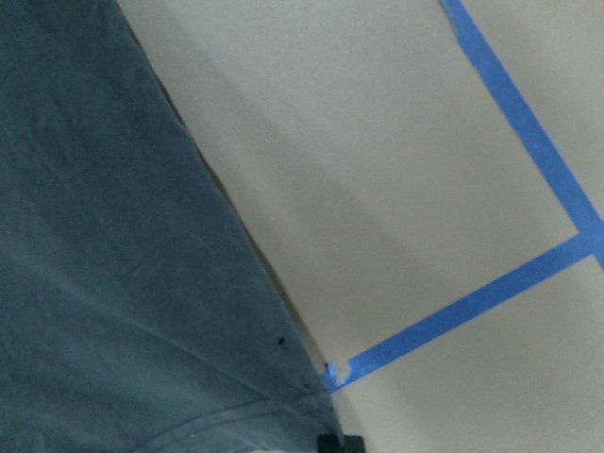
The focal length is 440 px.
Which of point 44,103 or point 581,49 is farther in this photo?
point 44,103

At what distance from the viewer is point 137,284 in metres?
0.199

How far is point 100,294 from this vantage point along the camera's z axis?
0.202m

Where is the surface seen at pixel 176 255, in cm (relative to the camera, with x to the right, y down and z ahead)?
(-5.8, 1.4, 19.9)

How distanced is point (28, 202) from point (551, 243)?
0.785 ft

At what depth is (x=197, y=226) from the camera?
0.201m

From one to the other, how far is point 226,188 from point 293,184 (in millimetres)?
32

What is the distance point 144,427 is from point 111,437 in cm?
1.8

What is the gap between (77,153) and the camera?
0.208 meters

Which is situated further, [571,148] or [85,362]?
[85,362]

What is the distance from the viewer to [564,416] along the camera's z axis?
187 mm

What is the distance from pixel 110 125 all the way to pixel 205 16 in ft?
0.226

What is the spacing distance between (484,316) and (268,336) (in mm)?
95

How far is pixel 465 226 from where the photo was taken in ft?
0.626

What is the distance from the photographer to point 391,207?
0.643 feet

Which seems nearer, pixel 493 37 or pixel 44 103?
pixel 493 37

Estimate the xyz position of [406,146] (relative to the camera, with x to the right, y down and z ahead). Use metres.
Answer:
(0.046, -0.035, 0.194)

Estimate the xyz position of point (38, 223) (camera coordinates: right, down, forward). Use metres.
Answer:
(-0.127, -0.001, 0.209)

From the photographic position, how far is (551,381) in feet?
0.614

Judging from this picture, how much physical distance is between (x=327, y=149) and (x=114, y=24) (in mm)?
119

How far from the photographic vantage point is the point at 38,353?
0.209m
